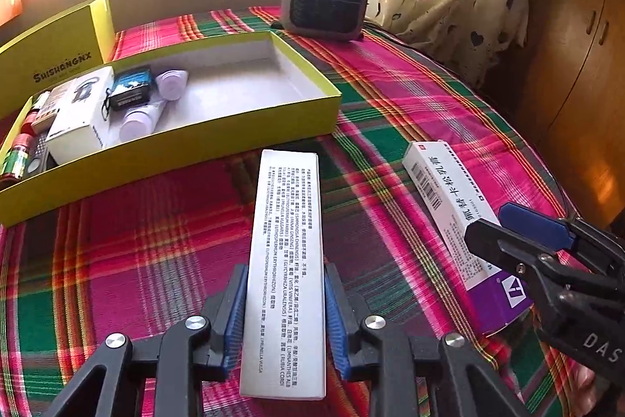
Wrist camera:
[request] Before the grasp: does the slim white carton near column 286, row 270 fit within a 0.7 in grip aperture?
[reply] no
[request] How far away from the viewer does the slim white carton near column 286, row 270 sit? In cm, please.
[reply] approx. 10.8 cm
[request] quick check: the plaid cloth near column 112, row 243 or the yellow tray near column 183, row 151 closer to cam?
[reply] the plaid cloth
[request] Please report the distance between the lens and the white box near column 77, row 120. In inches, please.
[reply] approx. 5.7 in
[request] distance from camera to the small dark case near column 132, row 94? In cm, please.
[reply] approx. 19.3 cm
